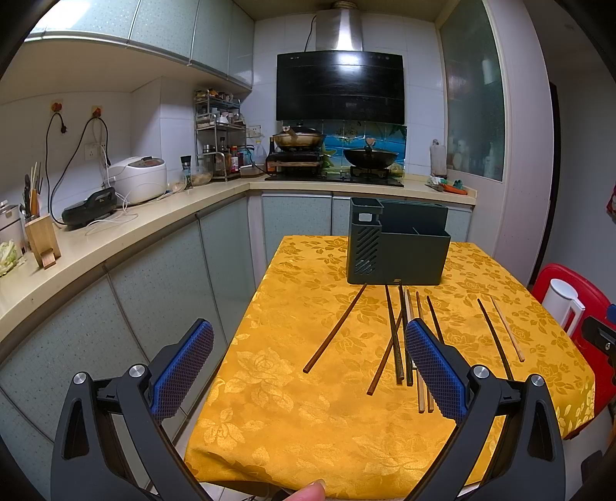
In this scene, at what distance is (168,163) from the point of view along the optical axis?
1011 mm

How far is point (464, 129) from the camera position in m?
1.014

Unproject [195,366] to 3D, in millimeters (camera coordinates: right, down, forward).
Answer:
(-49, 47, 86)

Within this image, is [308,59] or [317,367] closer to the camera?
[317,367]

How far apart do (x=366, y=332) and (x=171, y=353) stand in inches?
12.36

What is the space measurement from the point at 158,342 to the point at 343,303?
0.589 meters

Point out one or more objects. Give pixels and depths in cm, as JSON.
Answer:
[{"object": "yellow floral-clothed table", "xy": [293, 385], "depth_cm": 25.7}]

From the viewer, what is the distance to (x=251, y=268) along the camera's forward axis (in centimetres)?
134.3

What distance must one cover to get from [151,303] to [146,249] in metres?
0.157

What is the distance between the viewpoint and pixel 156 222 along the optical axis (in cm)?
57.0

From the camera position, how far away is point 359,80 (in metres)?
1.174

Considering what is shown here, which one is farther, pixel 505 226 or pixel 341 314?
pixel 505 226

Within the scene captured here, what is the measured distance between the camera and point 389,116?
1249mm

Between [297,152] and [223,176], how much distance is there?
1.463 ft

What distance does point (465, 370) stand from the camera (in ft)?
0.216

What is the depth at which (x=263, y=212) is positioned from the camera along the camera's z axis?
121.8 centimetres

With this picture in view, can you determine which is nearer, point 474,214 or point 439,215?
point 439,215

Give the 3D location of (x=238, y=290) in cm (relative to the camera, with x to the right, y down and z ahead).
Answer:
(-35.7, 17.8, 118.0)
